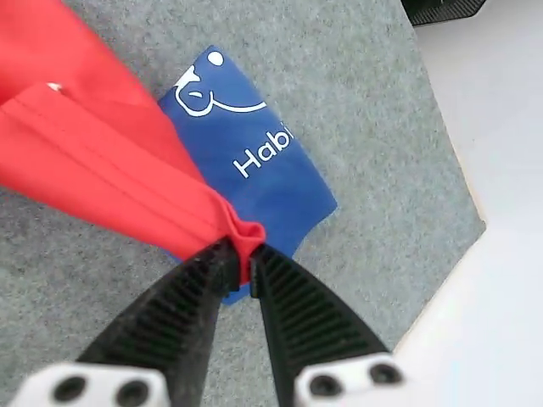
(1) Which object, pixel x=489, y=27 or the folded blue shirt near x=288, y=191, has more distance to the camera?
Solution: pixel x=489, y=27
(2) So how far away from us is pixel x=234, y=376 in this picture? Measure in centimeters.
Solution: 36.8 centimetres
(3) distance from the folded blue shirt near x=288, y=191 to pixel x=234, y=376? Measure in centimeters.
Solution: 18.7 centimetres
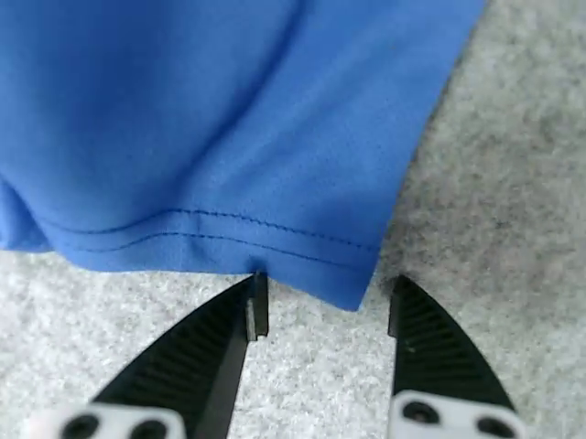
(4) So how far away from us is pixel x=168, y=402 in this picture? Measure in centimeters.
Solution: 8.1 centimetres
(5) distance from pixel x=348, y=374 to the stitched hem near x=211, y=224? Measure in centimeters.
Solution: 6.5 centimetres
